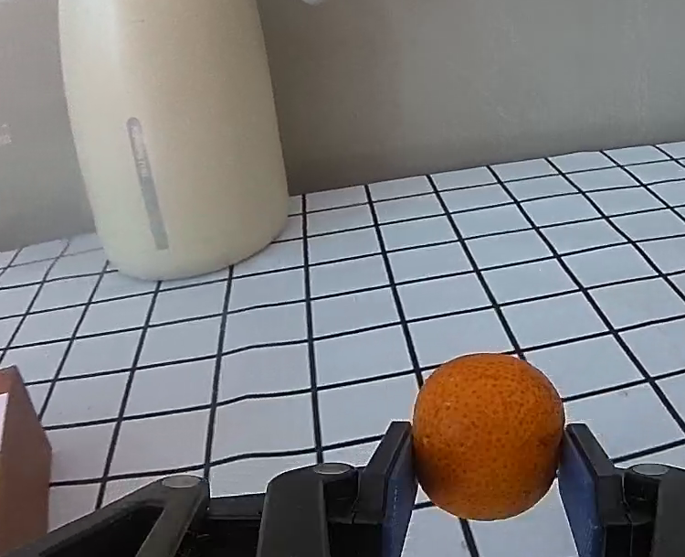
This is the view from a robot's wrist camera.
| distance from camera to the wooden box at (21, 449) | 246 mm. |
| the checkered desk at (674, 284) z distance from camera | 330 mm. |
| the orange at (489, 435) distance from lens | 132 mm. |
| sensor-to-point (553, 440) distance | 134 mm. |
